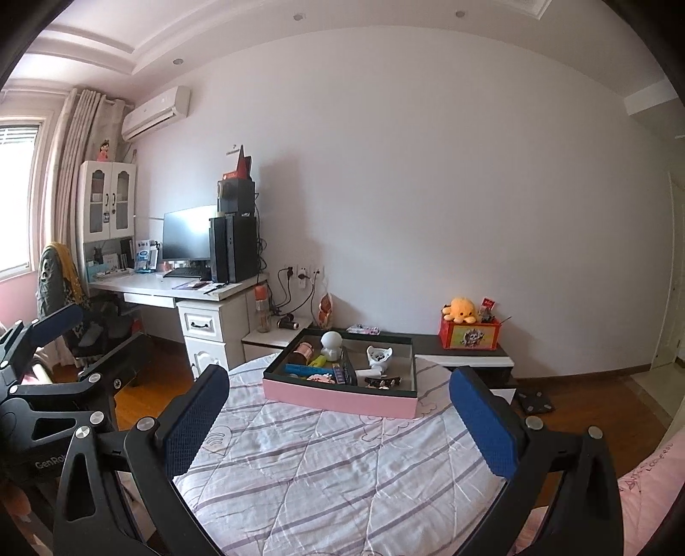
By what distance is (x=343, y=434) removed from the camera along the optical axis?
0.380 m

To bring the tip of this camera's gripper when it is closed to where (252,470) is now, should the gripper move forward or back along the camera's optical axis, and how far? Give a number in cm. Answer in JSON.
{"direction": "forward", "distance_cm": 16.2}

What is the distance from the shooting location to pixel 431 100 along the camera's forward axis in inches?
48.58

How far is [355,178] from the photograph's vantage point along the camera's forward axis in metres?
1.439

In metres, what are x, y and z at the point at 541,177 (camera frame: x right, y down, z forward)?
(1.305, -0.742, 1.187)

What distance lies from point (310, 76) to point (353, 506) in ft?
6.711

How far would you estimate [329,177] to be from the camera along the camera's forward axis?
1.464 metres

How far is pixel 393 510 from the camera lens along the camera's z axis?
230 mm

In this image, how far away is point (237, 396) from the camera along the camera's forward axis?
45.9cm

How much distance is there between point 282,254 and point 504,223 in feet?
4.557

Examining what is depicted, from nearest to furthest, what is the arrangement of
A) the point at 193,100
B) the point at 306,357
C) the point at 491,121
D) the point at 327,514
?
the point at 327,514 → the point at 306,357 → the point at 491,121 → the point at 193,100

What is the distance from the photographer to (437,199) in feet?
4.506

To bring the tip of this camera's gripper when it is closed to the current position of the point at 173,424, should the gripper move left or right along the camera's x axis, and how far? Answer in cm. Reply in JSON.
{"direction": "left", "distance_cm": 5.7}

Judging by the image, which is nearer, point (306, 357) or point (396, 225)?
point (306, 357)

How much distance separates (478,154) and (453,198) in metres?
0.346

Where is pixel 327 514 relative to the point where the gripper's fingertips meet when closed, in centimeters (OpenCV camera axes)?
(-1.2, 22.4, 10.1)

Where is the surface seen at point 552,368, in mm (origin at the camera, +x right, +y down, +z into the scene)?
(1586, 552, 1409)

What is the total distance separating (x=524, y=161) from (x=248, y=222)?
69.22 inches

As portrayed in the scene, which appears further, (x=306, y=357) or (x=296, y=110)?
(x=296, y=110)

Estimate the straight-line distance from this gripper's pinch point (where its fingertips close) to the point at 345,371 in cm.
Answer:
41.3

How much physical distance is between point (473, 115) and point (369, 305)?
1400 millimetres

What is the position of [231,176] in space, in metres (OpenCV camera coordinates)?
(-0.595, -0.661, 1.307)

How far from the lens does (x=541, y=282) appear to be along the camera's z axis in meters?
1.325

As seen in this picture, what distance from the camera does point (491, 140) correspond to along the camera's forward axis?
121.6 centimetres

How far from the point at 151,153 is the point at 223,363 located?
6.540ft

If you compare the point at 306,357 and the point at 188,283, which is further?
the point at 188,283

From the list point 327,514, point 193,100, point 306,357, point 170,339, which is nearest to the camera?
point 327,514
